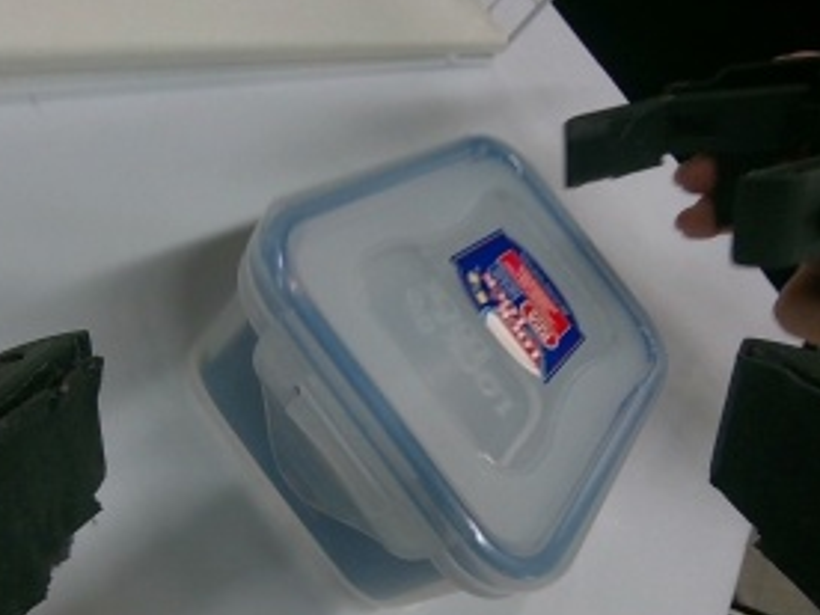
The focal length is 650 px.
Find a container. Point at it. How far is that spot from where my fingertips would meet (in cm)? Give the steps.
Where the fingertips would meet: pixel (402, 381), depth ~ 11.4 cm
Container: pixel (432, 375), depth ~ 13.0 cm
Forward = object depth - fingertip depth = 13.0 - 11.4 = 1.6 cm
Right of the fingertips ~ 0.7 cm
Down from the fingertips ~ 0.0 cm
Straight-line distance = sqrt(forward**2 + right**2 + down**2) = sqrt(1.6**2 + 0.7**2 + 0.0**2) = 1.7 cm
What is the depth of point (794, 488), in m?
0.08
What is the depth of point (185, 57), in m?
0.20
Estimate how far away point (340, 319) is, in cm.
12.3
